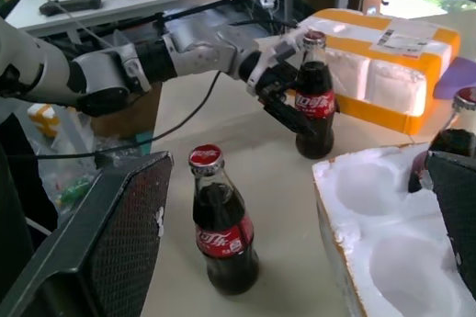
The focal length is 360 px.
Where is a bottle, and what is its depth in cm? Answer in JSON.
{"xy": [221, 220], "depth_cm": 31.0}
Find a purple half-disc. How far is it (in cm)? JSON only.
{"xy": [463, 73], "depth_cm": 53.2}
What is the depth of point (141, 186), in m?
0.077
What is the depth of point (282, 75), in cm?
45.2
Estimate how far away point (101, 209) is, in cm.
6.5
